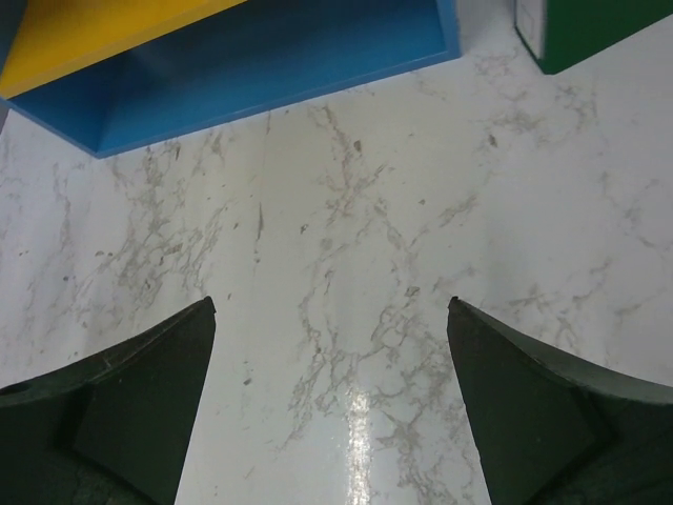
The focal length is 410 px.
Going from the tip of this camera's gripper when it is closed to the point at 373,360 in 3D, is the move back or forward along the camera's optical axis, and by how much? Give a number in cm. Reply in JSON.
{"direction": "forward", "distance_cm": 18.9}

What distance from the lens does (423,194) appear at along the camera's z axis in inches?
14.50

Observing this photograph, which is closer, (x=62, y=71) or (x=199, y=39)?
(x=62, y=71)

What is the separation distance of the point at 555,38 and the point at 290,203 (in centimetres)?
27.1

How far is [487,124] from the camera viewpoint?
1.199ft

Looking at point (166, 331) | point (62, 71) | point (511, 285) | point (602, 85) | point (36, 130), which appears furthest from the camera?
point (36, 130)

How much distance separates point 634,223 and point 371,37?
314mm

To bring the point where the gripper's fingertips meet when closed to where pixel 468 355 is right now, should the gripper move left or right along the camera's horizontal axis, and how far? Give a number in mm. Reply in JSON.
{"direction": "right", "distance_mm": 43}

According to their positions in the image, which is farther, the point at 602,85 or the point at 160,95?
the point at 160,95

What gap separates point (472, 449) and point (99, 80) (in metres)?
0.663

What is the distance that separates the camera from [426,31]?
0.415 meters

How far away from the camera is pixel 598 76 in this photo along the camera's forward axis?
0.340 m

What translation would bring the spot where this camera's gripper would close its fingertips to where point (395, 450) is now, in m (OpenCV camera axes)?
(0.048, 0.128, 0.160)

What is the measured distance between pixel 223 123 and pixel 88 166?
0.793 feet

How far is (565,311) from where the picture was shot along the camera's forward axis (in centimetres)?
29.4

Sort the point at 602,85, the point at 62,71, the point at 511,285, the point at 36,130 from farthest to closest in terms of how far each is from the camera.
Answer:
the point at 36,130 → the point at 62,71 → the point at 602,85 → the point at 511,285

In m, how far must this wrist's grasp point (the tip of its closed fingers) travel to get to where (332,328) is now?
0.217

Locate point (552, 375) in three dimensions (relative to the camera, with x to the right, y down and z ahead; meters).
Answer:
(0.043, 0.024, 0.080)

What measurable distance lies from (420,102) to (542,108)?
110mm

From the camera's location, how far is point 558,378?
0.079 meters

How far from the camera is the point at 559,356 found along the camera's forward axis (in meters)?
0.093

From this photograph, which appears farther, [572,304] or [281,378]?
[281,378]

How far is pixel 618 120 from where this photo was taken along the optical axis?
32.2cm

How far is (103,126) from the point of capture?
59.2 cm

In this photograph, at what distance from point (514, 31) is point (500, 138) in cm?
11.7

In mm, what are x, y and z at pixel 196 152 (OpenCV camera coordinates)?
(-173, -127, 510)

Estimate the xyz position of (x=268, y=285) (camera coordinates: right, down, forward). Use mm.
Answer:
(-65, 31, 403)
